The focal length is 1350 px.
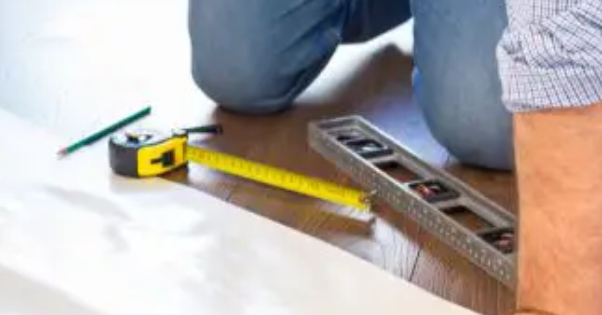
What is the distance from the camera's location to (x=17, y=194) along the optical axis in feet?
4.47

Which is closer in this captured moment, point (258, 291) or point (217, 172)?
point (258, 291)

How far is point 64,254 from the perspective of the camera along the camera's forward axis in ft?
4.09

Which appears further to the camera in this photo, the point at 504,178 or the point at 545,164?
the point at 504,178

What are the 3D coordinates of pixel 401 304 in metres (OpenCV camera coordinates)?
(0.09, 0.13, 1.17)

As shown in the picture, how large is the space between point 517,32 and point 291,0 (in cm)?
77

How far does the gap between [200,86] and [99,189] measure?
0.35 meters

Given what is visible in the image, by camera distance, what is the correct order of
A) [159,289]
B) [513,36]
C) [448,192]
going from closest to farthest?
[513,36] → [159,289] → [448,192]

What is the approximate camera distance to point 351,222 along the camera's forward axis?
1.39 meters

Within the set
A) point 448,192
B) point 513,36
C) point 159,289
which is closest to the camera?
point 513,36

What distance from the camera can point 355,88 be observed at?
180cm

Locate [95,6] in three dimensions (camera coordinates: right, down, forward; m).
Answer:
(-0.32, -0.24, 2.14)

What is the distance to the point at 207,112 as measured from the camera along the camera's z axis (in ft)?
5.60

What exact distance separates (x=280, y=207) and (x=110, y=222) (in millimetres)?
192

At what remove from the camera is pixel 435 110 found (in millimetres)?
1547

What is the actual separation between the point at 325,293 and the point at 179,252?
16cm

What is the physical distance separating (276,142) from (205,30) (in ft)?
0.60

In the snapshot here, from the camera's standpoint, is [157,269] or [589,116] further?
[157,269]

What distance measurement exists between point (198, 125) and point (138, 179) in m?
0.24

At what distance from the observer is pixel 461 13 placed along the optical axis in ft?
5.03

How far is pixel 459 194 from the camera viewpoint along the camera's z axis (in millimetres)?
1428

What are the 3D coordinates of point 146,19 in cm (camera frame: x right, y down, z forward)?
(-24, -21, 208)

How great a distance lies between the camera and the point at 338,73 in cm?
185
